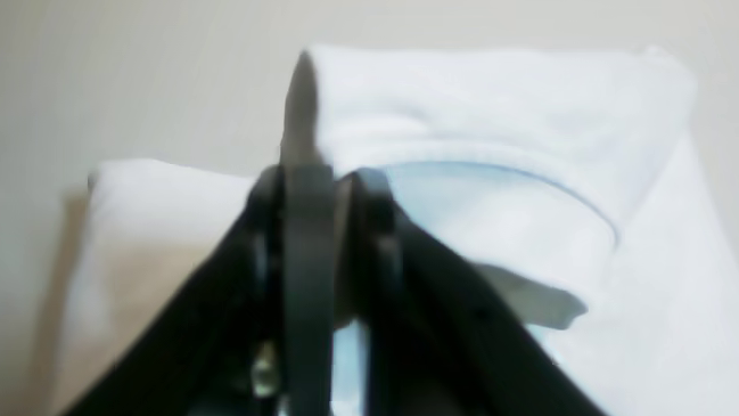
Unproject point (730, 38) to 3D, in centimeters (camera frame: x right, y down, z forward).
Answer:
(16.8, -7.8, 31.0)

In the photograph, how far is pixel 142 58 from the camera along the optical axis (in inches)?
12.26

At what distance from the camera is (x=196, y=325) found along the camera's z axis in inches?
3.13

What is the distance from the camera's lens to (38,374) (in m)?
0.227

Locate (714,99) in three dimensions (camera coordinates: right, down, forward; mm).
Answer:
(153, -47, 292)

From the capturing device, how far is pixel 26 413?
0.220m

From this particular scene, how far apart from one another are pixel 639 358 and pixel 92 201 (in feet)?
0.745

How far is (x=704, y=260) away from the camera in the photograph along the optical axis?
0.248 meters

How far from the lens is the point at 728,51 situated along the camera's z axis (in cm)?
30.6

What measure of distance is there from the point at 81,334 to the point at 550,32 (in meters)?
0.251

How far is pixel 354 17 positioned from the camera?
0.322m

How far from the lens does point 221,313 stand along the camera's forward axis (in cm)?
8.2

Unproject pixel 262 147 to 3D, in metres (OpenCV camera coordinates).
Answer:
(-0.049, -0.026, 0.282)

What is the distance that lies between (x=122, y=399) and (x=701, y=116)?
0.940 feet

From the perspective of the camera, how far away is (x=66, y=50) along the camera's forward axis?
12.42 inches

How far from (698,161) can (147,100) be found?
24.8 centimetres
